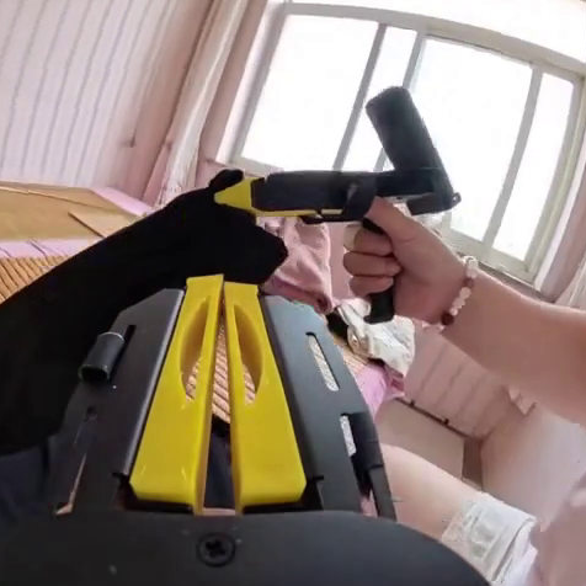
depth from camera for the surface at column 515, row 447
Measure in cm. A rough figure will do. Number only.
159

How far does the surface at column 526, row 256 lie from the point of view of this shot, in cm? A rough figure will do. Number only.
190

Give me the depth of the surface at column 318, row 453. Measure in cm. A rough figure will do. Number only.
7

